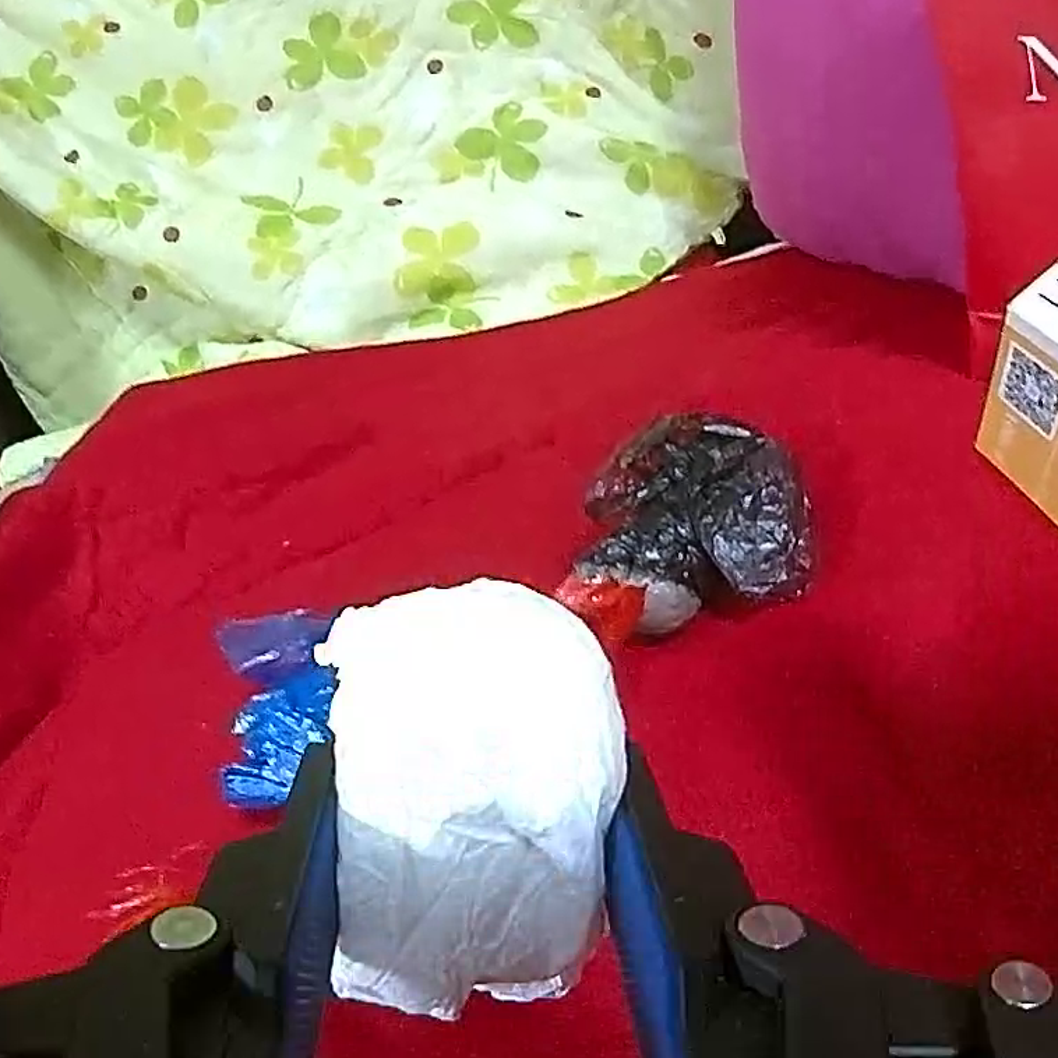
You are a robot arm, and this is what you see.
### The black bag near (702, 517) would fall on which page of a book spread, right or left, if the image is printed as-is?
right

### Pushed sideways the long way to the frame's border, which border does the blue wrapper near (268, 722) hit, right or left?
right

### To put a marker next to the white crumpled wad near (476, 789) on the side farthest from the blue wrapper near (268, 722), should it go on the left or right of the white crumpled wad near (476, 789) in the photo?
right

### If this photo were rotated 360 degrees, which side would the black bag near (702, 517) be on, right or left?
right

